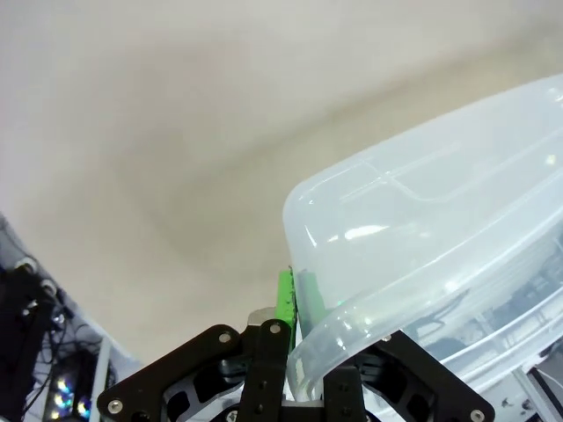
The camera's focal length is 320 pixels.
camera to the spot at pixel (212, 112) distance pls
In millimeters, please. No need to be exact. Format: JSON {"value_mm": 196}
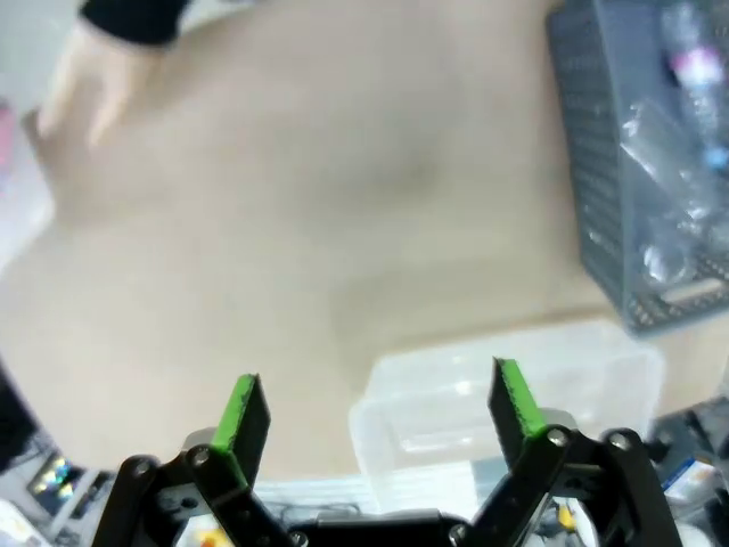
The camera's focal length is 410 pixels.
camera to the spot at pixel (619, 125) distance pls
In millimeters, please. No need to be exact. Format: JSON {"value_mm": 238}
